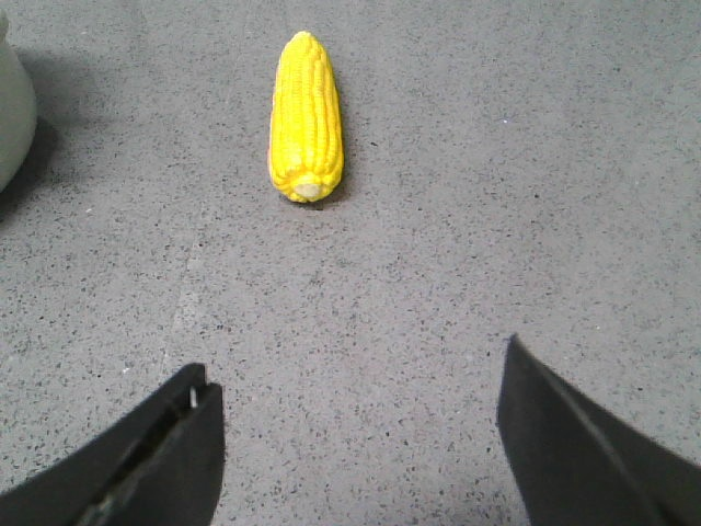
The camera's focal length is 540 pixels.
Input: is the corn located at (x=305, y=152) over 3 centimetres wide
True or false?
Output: True.
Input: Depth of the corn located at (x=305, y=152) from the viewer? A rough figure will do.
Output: 36 centimetres.
